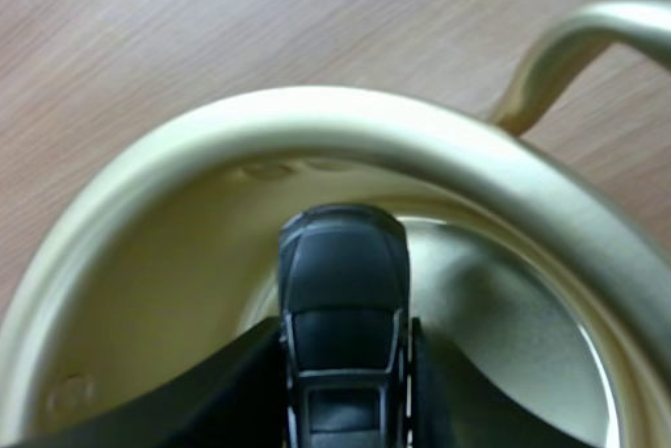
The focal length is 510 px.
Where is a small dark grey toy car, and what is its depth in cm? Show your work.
Location: (342, 338)
Edges: (285, 354), (407, 354)
Span in the image = 407 - 285 = 122 px
Real span ≈ 2.4 cm
Distance from the camera = focal length × real span / span in the image = 510 × 2.4 / 122 = 10.0 cm
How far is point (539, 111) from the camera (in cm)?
14.2
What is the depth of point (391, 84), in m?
0.159
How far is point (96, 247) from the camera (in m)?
0.114
